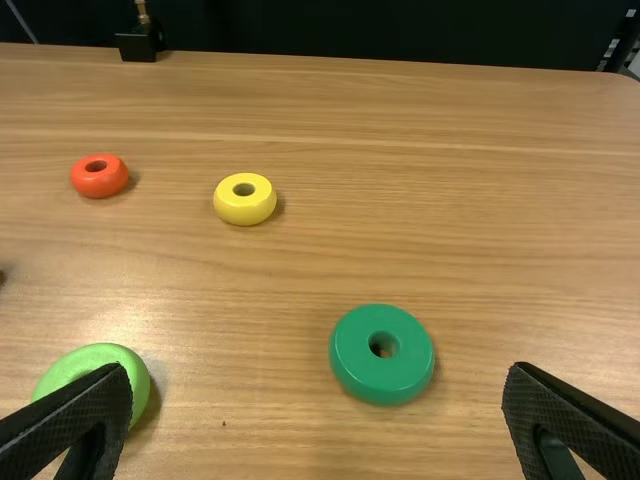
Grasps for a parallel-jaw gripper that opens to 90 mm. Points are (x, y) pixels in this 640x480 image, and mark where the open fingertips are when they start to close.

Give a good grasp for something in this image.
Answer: [[313, 336], [448, 386]]

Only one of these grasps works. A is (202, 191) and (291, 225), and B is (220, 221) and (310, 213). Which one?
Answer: A

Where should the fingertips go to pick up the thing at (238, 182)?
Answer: [[202, 210], [289, 201]]

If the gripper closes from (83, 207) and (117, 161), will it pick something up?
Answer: Yes

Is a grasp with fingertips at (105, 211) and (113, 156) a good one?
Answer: Yes

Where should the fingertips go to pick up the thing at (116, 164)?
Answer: [[61, 195], [141, 171]]

